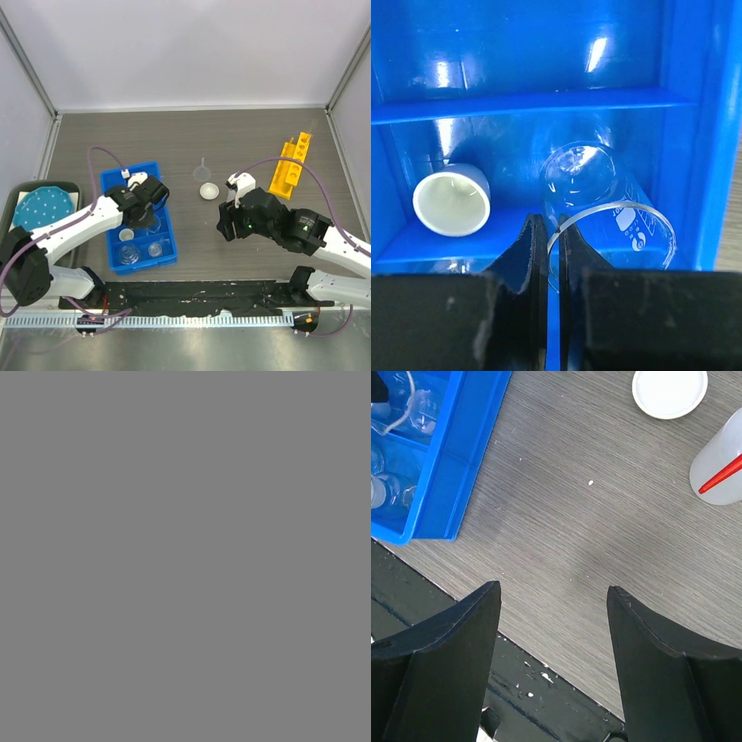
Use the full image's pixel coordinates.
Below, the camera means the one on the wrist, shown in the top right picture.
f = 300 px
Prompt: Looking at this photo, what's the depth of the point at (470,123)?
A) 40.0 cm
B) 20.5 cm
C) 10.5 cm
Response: B) 20.5 cm

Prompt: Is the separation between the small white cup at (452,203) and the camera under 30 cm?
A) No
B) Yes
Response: B) Yes

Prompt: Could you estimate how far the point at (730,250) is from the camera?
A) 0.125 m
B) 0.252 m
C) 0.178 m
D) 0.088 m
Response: B) 0.252 m

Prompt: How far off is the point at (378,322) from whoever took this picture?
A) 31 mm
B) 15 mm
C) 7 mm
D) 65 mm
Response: A) 31 mm

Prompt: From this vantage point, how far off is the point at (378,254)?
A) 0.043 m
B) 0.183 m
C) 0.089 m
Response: B) 0.183 m

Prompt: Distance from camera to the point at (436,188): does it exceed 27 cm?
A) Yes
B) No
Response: B) No

